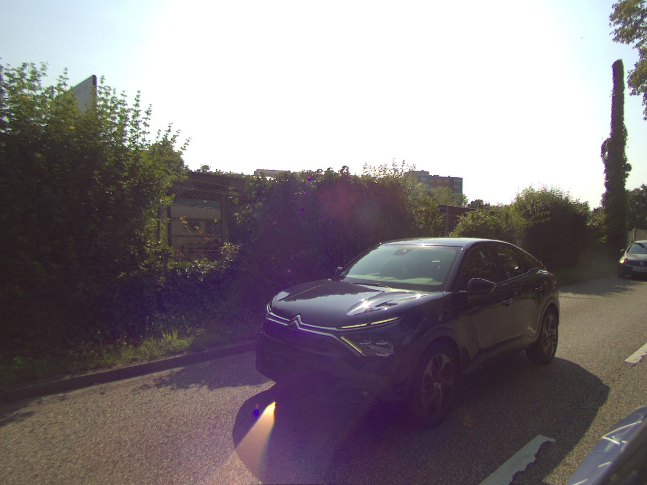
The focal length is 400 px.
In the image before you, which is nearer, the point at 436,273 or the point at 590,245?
the point at 436,273

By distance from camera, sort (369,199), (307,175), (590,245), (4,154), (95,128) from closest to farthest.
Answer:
(4,154)
(95,128)
(307,175)
(369,199)
(590,245)

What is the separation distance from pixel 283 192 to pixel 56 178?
11.4ft

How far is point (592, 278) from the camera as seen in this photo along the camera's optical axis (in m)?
16.3

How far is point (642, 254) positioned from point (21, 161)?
20782mm

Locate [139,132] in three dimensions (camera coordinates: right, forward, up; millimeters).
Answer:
(-2798, 5897, 1611)

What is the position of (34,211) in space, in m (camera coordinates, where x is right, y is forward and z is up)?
(-3.46, 4.55, 0.36)

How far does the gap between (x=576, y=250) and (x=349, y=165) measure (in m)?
15.4

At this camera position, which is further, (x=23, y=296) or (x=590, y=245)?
(x=590, y=245)

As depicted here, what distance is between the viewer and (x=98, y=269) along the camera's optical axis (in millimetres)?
5143

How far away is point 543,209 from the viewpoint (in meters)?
14.4

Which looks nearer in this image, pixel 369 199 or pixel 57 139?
pixel 57 139

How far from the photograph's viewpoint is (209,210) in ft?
57.5

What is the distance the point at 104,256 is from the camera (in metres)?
5.17

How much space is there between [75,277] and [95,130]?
1.84m

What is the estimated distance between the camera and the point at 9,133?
14.8 feet

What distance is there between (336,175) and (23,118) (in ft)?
16.9

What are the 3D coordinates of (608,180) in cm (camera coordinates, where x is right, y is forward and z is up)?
(1601, 2396, 338)

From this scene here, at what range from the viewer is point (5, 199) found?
4362 mm

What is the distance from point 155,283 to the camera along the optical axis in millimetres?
5583

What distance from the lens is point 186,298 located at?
594cm

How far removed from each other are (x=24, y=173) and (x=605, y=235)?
73.1 feet

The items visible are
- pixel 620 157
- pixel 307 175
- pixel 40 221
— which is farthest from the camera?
pixel 620 157
